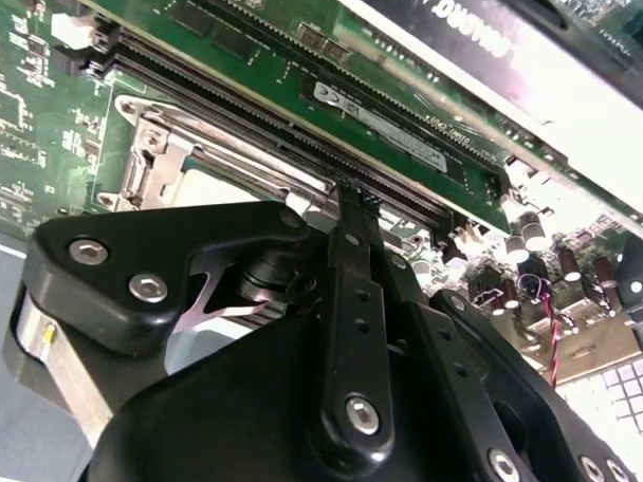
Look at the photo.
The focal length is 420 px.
farther item, the point at column 143, row 191 vs the black card at column 488, row 26 ... The point at column 143, row 191.
the point at column 543, row 205 depth value ... 6 inches.
d(the point at column 65, row 178, the black card at column 488, row 26) ... 7 inches.
range to the point at column 295, row 124 ... 6 inches.
the point at column 279, row 71 range from camera ... 5 inches.
